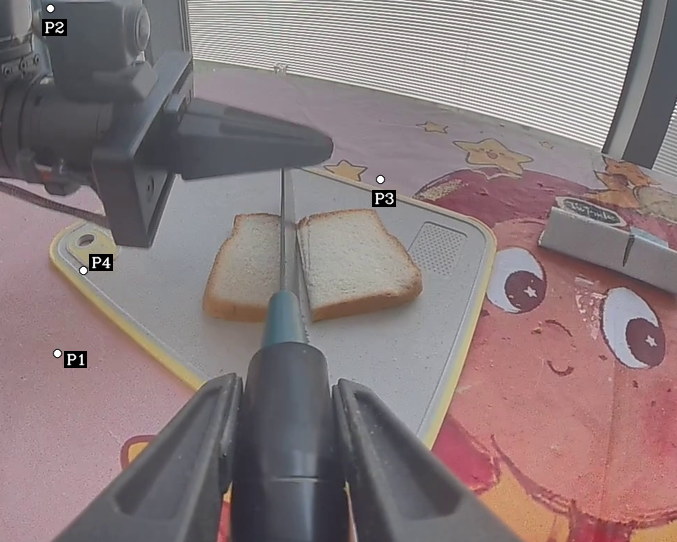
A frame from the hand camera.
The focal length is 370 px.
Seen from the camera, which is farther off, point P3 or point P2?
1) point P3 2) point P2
1
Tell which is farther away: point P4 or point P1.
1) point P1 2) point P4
2
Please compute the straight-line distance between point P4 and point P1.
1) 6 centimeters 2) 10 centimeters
1
